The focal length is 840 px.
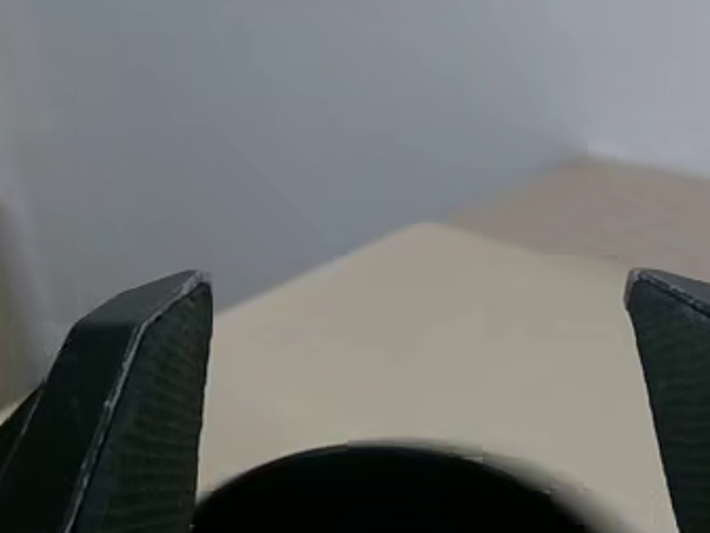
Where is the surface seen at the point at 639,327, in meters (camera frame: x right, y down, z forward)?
(0.035, 0.007, 0.103)

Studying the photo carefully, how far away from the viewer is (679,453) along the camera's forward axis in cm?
9.2

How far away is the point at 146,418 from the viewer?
75mm

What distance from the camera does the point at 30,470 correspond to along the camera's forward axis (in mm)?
63

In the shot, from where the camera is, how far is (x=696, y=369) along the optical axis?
0.085 meters

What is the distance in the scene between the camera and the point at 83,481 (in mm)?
62

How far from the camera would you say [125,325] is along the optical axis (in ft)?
0.255

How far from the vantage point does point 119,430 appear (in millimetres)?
68

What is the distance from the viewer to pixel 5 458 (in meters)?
0.066

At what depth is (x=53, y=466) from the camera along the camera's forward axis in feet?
0.208
